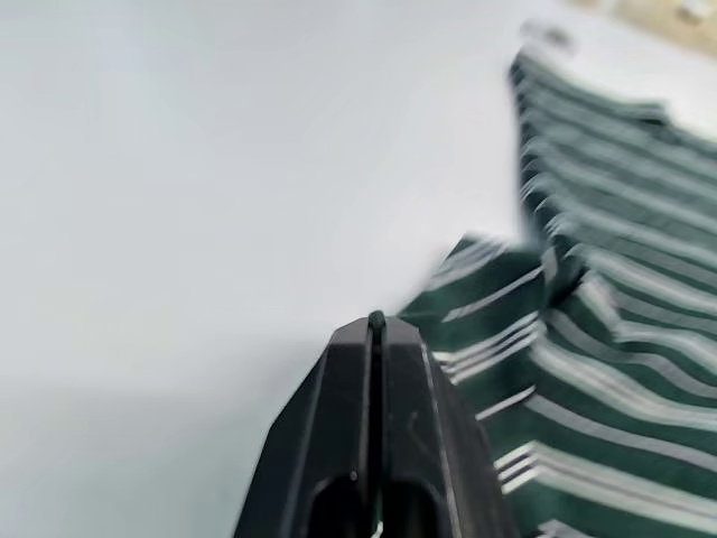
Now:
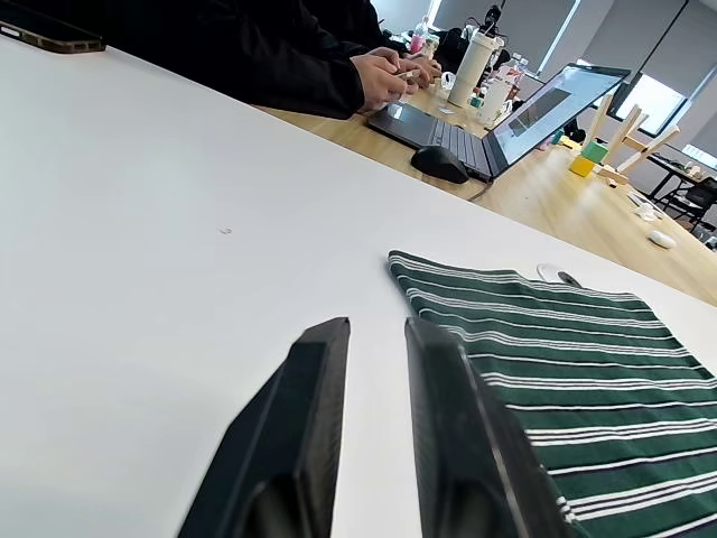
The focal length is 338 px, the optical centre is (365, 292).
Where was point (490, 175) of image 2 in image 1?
out of view
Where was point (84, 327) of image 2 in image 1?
[23, 94]
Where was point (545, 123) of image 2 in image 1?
out of view
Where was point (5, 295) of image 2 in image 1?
out of view
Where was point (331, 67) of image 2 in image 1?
out of view
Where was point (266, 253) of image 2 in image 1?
[194, 26]
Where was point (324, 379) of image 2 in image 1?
on the gripper
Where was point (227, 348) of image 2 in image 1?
[163, 104]
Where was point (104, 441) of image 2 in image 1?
[60, 168]
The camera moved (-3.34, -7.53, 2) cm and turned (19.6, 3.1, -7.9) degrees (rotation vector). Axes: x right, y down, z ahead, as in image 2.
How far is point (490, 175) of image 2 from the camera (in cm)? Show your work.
Match in image 1: out of view, so can't triangulate
Depth ≈ 58.9 cm
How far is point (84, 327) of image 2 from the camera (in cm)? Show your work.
Match in image 1: (23, 94)
Lens distortion: too large to triangulate
Depth ≈ 15.4 cm
